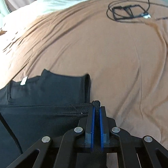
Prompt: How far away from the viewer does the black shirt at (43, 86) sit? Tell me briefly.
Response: Roughly 25.4 centimeters from the viewpoint.

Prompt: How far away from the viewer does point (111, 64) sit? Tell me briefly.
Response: Roughly 24.3 centimeters from the viewpoint.

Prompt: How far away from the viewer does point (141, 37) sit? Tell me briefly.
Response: Roughly 27.5 centimeters from the viewpoint.

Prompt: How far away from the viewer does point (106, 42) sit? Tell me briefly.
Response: Roughly 30.5 centimeters from the viewpoint.

